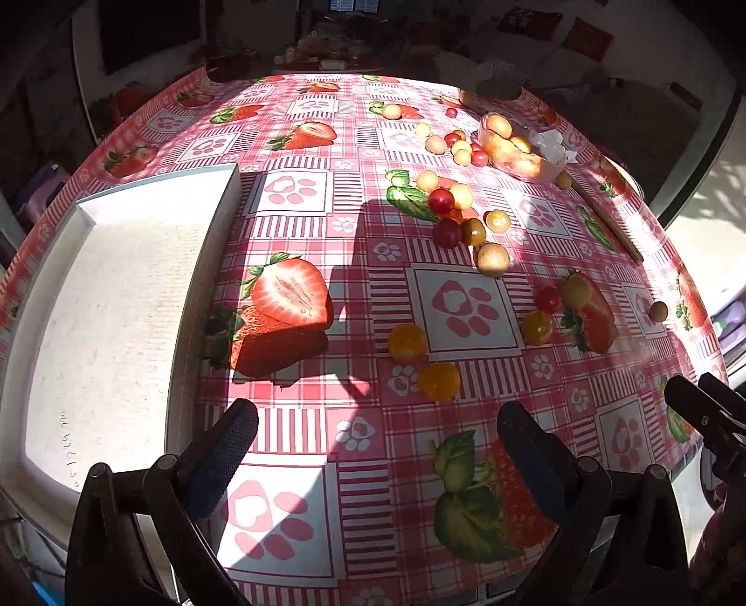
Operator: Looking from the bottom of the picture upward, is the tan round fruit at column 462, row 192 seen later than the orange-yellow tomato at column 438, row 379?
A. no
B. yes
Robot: B.
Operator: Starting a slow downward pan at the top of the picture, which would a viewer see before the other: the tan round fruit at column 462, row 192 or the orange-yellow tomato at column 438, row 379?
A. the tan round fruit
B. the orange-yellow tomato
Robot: A.
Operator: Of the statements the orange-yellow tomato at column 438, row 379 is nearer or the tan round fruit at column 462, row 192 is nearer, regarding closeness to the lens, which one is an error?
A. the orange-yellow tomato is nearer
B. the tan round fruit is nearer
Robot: B.
